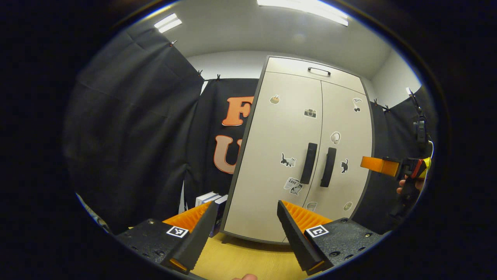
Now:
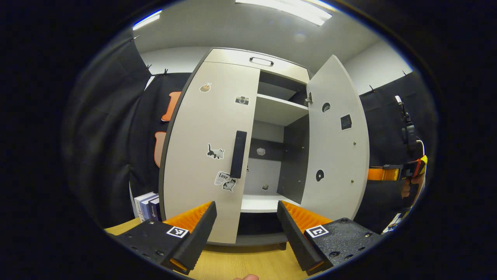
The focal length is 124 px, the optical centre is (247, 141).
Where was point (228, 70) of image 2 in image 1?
[292, 82]
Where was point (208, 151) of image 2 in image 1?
[281, 159]
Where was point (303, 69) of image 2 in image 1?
[357, 78]
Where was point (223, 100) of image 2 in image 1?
[292, 113]
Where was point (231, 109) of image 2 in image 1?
[301, 121]
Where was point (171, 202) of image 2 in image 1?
[238, 203]
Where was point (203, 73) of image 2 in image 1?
[269, 84]
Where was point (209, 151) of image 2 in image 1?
[283, 160]
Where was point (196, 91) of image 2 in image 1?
[266, 103]
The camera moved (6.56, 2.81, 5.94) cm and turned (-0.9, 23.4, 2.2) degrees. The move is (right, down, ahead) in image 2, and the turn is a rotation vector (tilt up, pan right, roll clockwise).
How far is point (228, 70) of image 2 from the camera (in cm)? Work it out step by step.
Match in image 1: (292, 82)
Lens distortion: too large to triangulate
Estimated depth ≈ 43.0 cm
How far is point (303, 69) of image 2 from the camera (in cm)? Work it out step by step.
Match in image 1: (357, 78)
Lens distortion: too large to triangulate
Estimated depth ≈ 51.0 cm
